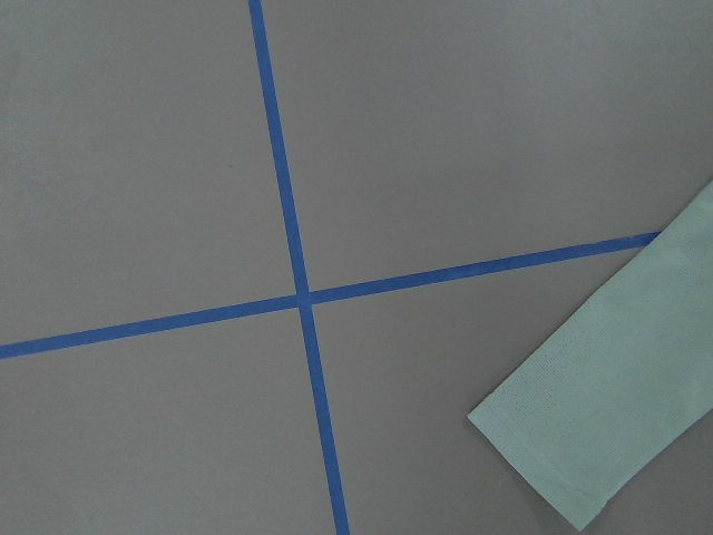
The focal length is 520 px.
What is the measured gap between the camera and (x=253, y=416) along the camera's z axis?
1.291 ft

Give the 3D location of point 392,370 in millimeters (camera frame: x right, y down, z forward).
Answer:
(28, 77, 401)

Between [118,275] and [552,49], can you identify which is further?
[552,49]

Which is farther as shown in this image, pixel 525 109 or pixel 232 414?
pixel 525 109

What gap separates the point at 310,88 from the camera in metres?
0.41

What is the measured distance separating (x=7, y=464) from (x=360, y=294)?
29.3cm

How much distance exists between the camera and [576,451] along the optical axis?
0.40 metres

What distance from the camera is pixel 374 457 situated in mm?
395

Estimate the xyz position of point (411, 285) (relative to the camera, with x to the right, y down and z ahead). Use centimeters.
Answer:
(4.3, 1.2, 40.6)

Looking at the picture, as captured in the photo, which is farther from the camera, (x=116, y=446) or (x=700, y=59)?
(x=700, y=59)

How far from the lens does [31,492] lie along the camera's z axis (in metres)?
0.38

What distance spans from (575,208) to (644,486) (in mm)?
224

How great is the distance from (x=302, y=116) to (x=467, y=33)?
15.1cm

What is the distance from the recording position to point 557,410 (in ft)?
1.32

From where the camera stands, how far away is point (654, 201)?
16.49 inches

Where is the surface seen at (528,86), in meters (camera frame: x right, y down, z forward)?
(0.139, -0.150, 0.421)

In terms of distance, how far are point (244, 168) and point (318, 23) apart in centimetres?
13.2

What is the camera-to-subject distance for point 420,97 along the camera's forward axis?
0.42 m

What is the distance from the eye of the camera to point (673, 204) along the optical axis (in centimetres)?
41.9

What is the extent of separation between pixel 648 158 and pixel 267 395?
0.36m

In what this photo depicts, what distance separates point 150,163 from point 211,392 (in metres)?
0.18
